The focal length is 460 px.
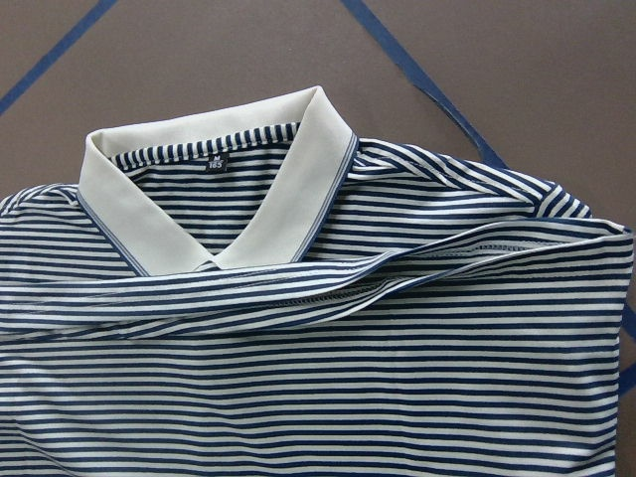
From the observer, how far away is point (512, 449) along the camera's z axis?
0.839 ft

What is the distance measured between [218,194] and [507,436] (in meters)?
0.226

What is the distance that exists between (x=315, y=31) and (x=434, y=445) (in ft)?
0.870

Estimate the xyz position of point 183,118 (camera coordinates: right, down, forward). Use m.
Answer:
(-0.090, -0.079, 0.306)

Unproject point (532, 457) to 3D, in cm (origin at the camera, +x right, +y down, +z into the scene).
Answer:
(11.7, 12.2, 25.3)

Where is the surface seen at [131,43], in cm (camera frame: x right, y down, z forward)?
(-13.2, -13.7, 32.3)

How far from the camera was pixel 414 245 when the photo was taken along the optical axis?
0.892ft

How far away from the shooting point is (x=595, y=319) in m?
0.248

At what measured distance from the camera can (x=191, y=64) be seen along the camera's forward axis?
31.4 cm

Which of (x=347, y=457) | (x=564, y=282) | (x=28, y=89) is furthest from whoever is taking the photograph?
(x=28, y=89)

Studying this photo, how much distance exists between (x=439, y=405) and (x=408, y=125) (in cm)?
16.8

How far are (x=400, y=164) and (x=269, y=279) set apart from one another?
104mm

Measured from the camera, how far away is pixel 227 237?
0.990 ft

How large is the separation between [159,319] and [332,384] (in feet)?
0.388

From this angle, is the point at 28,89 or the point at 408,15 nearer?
the point at 408,15

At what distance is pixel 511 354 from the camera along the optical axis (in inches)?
10.18

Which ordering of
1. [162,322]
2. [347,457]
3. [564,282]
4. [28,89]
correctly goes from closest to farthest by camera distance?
[564,282]
[347,457]
[162,322]
[28,89]

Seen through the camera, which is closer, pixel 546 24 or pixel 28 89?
pixel 546 24

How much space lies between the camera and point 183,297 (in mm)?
290

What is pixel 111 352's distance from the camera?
0.309 meters

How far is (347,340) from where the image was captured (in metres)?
0.281

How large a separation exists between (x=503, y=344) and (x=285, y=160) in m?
0.168
